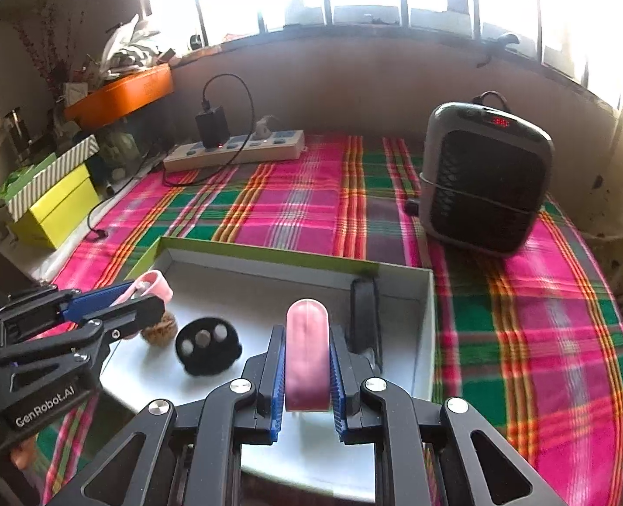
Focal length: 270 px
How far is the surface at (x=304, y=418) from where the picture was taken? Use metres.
0.141 m
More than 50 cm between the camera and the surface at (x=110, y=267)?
no
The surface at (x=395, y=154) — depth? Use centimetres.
39.6 cm
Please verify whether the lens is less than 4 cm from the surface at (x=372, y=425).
no
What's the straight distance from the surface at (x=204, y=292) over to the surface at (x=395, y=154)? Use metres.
0.346 m
